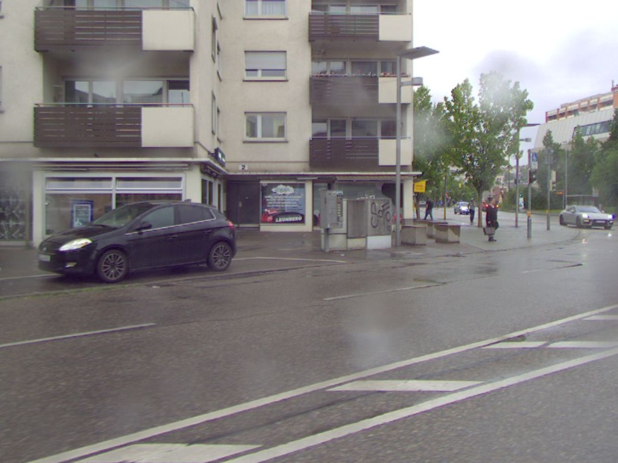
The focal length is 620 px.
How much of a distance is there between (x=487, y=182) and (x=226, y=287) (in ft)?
104

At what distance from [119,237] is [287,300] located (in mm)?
17741

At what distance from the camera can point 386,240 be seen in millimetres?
19865

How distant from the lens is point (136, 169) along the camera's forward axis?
726 inches

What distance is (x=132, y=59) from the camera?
64.7 ft

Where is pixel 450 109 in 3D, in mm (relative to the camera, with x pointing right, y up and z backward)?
(8493, 7088, -37628)

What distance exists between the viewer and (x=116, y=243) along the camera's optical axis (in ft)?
38.6

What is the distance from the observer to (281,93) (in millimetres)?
28515

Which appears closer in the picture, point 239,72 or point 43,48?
point 43,48

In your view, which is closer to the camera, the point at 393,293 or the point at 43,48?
the point at 393,293

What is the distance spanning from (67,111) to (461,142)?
2529cm

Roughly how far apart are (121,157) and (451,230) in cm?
1158

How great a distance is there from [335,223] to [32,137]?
30.6 feet

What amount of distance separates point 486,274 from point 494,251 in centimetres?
620

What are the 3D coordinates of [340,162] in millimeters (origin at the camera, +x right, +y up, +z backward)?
(1479, 3084, -28982)

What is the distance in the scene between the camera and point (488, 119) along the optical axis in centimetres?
3714

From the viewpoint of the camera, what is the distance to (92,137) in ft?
58.8

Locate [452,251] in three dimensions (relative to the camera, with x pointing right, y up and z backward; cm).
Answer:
(408, -53, -1808)

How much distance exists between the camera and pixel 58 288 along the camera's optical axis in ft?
34.3

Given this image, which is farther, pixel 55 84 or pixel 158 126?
pixel 55 84

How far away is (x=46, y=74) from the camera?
1880 cm

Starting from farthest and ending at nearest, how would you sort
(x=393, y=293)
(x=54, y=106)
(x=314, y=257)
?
(x=54, y=106), (x=314, y=257), (x=393, y=293)

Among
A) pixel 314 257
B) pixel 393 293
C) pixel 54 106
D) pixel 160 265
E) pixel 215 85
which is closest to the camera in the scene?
pixel 393 293
